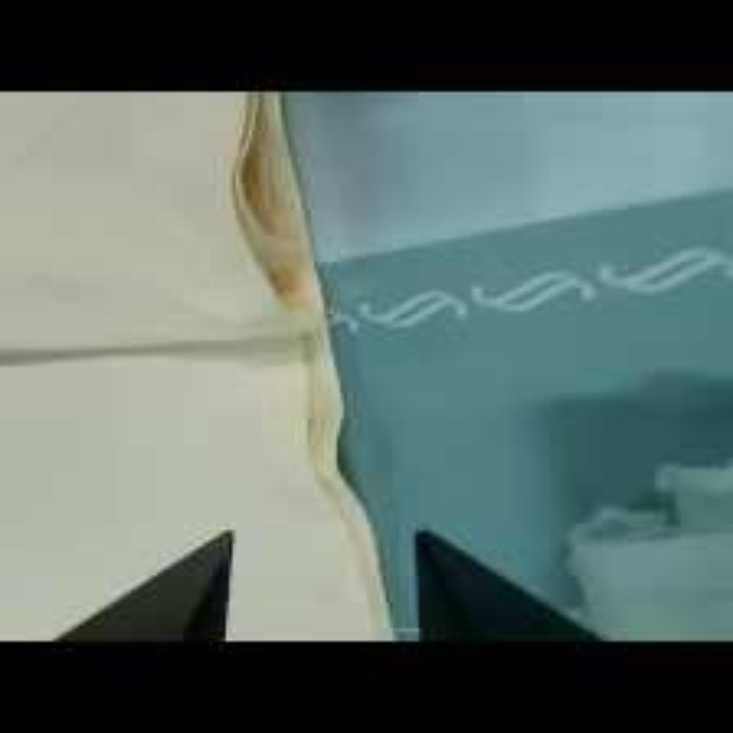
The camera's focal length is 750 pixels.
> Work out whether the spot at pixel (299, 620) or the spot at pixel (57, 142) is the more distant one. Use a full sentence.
Given the spot at pixel (299, 620) and the spot at pixel (57, 142), the farther one from the lens is the spot at pixel (299, 620).
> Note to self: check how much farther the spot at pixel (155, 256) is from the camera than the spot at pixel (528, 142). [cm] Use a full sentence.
Seen from the camera, the spot at pixel (155, 256) lies further off than the spot at pixel (528, 142) by about 6.1 cm.
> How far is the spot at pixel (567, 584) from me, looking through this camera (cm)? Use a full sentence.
Seen from the camera, the spot at pixel (567, 584) lies at a depth of 26.0 cm.
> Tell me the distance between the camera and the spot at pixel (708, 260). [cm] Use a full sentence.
Measured from the camera, the spot at pixel (708, 260) is 21.0 cm away.
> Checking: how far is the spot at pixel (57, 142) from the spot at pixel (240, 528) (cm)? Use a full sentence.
The distance separating the spot at pixel (57, 142) and the spot at pixel (240, 528) is roughly 16.4 cm.
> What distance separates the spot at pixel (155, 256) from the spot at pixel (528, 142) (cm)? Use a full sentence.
The vector from the spot at pixel (155, 256) to the spot at pixel (528, 142) has a length of 13.6 cm.
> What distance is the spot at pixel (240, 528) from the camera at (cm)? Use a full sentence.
The camera depth at the spot at pixel (240, 528) is 31.1 cm.
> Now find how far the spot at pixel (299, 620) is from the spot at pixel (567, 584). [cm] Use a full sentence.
Going straight from the spot at pixel (567, 584) to the spot at pixel (299, 620) covers 11.4 cm.
